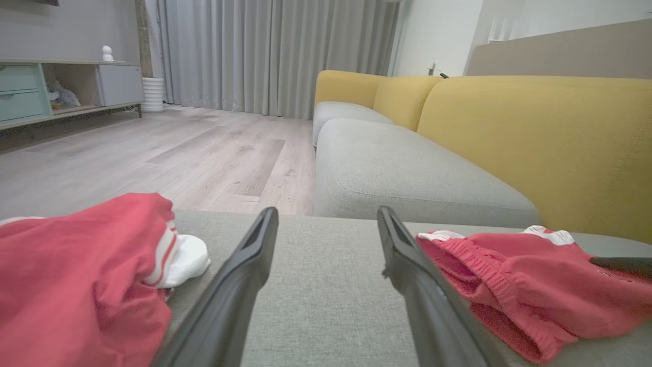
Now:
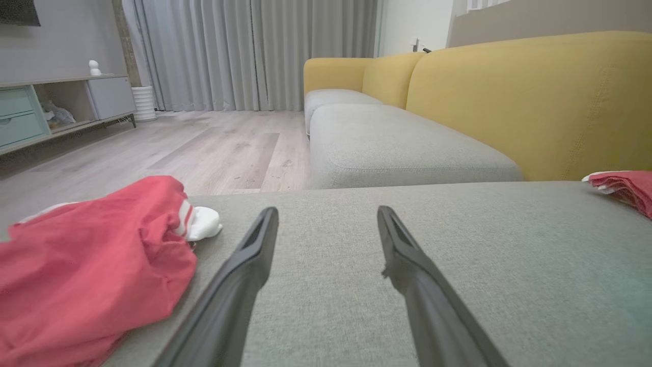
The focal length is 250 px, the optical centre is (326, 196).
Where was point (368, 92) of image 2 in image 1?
[379, 110]
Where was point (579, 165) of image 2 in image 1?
[603, 217]
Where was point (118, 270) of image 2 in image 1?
[58, 338]
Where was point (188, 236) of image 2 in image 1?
[164, 282]
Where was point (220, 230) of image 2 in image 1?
[207, 268]
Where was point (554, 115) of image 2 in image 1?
[580, 161]
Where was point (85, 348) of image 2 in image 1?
out of view
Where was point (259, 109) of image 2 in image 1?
[267, 113]
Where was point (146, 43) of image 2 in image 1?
[164, 35]
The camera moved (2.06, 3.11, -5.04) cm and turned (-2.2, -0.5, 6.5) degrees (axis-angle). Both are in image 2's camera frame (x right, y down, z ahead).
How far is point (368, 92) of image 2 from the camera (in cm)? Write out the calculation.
Match in image 1: (379, 110)
Lens distortion: small
Corrected for the turn = (379, 110) rotated by (2.2, 0.5, -6.5) degrees = (371, 93)
Shift in x = 371 − 368 = 3 px, too small to triangulate
Estimated depth ≈ 240.4 cm
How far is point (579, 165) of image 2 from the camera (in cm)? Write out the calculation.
Match in image 1: (603, 217)
Lens distortion: too large to triangulate
Estimated depth ≈ 60.8 cm
